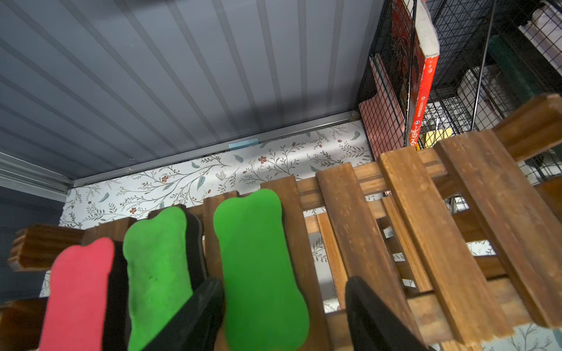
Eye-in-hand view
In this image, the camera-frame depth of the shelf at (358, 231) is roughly 4.6 inches.
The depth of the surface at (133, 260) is 4.2 inches.
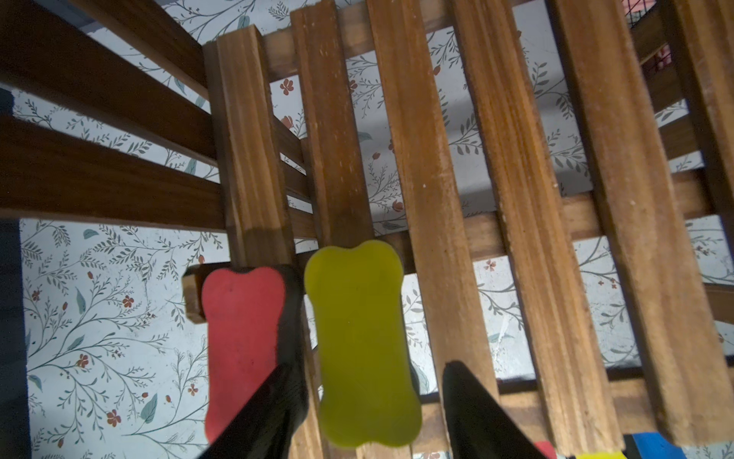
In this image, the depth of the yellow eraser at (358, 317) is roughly 3.8 inches.
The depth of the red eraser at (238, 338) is 4.1 inches.
